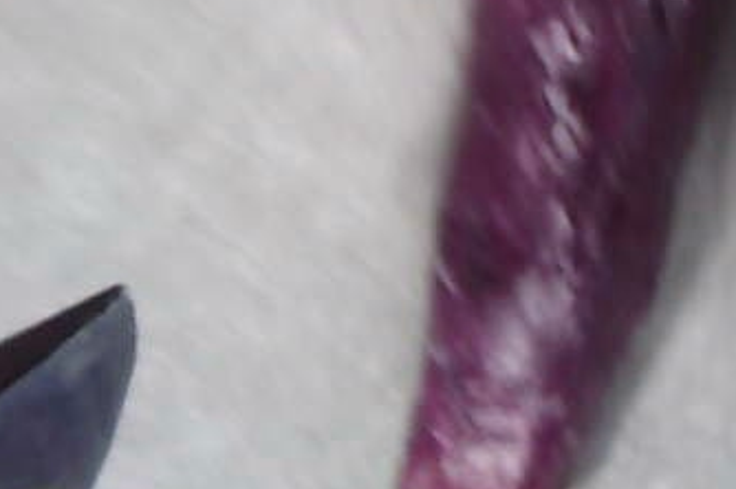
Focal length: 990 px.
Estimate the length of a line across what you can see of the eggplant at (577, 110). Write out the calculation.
Physical size ≈ 3.6 cm
Opposite edges: (464, 95), (694, 126)
Apparent size = sqrt((694 - 464)^2 + (126 - 95)^2) = 232 px
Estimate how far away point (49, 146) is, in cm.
19.4
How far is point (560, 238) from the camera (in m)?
0.145
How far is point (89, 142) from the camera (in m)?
0.192
